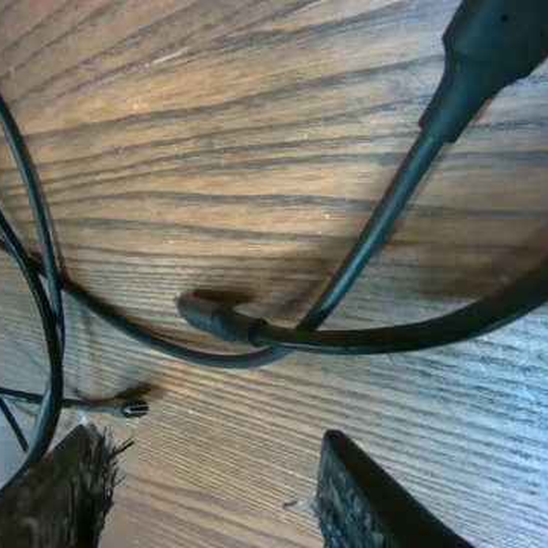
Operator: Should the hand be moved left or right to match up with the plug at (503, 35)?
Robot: right
